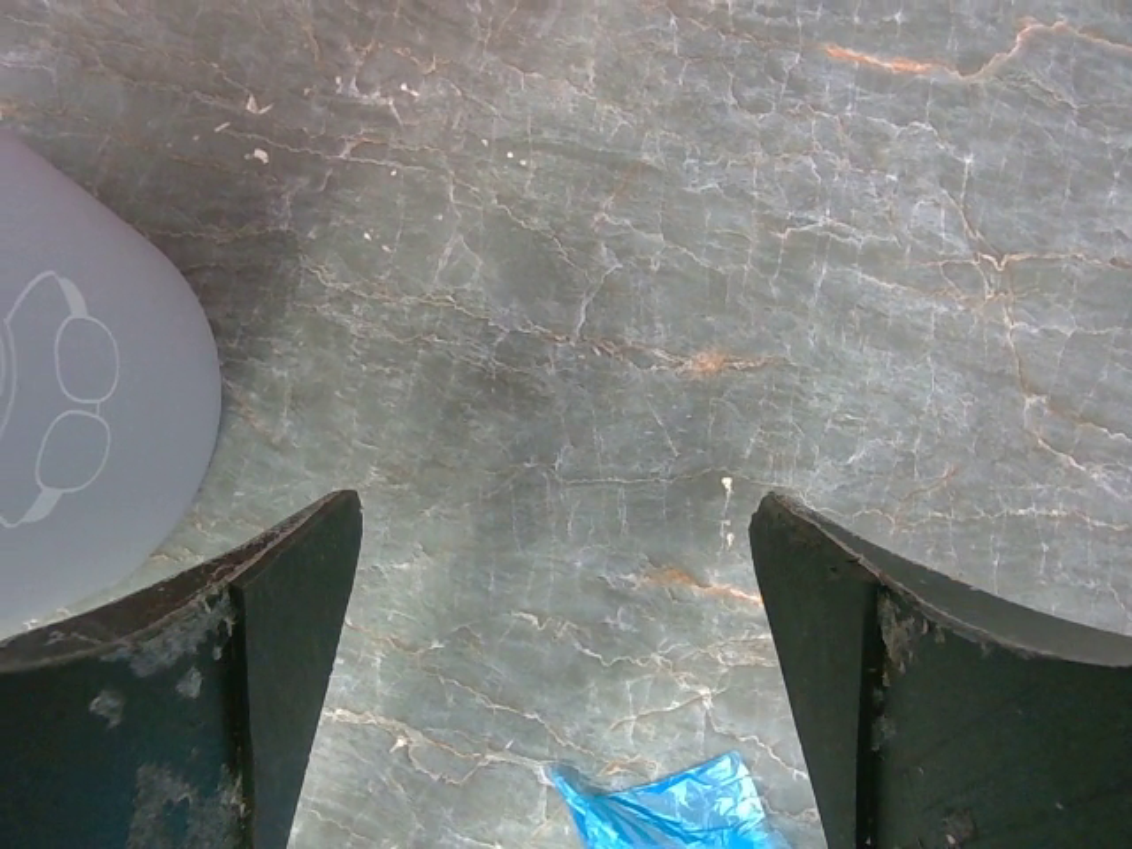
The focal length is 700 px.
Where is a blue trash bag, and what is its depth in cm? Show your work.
Position in the image: (704, 805)
Endpoints: (566, 800), (759, 800)
Apparent size = 759 - 566 = 193 px
True size ≈ 8.6 cm
Depth = focal length · true size / apparent size = 700 · 8.6 / 193 = 31.2 cm
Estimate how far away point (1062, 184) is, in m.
0.34
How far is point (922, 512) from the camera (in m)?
0.32
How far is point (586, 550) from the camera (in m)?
0.32
